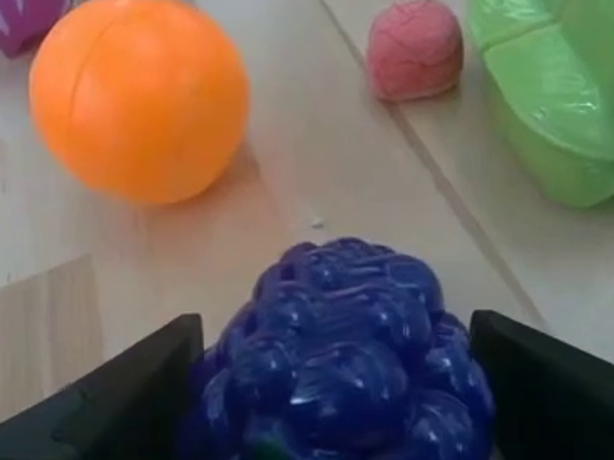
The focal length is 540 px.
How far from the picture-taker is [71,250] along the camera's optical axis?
14.9 centimetres

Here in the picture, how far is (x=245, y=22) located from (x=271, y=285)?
13.9 centimetres

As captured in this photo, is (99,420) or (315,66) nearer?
(99,420)

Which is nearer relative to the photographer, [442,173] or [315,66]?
[442,173]

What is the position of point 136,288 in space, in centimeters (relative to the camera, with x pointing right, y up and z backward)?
(-4.4, -1.5, -13.7)

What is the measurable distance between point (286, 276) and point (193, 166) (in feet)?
0.178

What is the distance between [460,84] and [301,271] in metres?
0.096

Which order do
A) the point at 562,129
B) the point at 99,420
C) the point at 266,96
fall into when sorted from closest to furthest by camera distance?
1. the point at 99,420
2. the point at 562,129
3. the point at 266,96

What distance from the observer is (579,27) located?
0.109 m

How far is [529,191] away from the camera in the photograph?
0.132 metres

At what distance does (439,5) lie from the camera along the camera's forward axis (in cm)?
14.6

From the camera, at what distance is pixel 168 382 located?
0.082 metres

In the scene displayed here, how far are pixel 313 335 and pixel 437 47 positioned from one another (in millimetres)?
99

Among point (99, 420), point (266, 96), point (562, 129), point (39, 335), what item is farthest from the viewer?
point (266, 96)

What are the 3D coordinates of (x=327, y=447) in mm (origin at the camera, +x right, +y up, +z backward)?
(2, -26, -65)

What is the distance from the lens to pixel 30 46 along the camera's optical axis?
215 millimetres

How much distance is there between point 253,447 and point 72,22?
0.347 feet

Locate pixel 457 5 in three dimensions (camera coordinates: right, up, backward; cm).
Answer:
(4.9, 7.3, -17.9)

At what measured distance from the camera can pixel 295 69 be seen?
0.176m

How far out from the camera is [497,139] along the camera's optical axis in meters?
0.143

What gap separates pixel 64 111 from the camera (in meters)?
0.120

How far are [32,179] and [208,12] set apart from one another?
91mm

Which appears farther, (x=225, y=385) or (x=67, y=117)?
(x=67, y=117)
